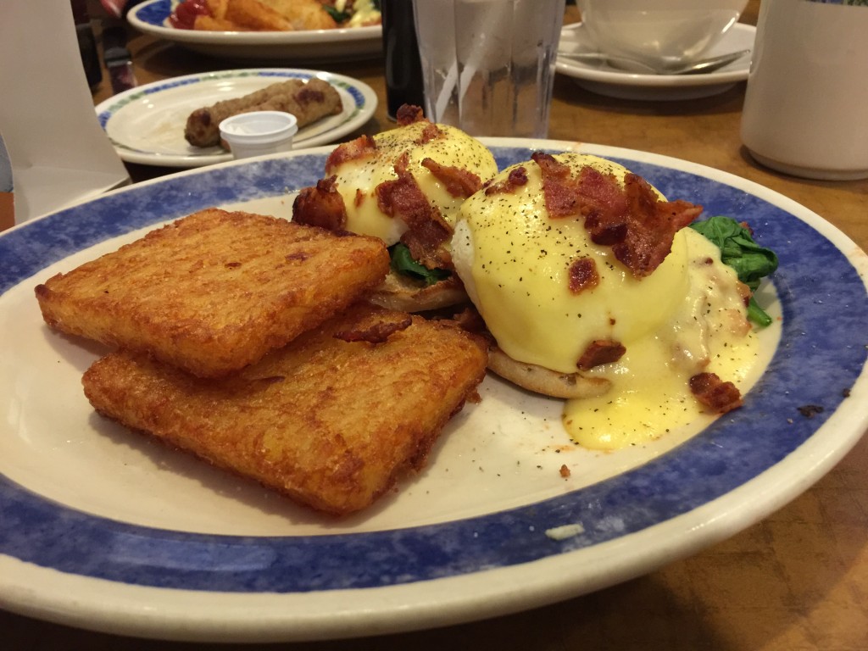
Query: Out of the hash brown patty seen at <215, 289> and the white plate with blue rim seen at <180, 97>, which has the greater longest dimension?
Result: white plate with blue rim
Query: The small plastic condiment cup, length end to end (centimetres)? Leave out the unit.
Result: 4
Query: Would a 6 centimeters slot accommodate the bacon piece seen at <615, 213> widthwise?
Result: yep
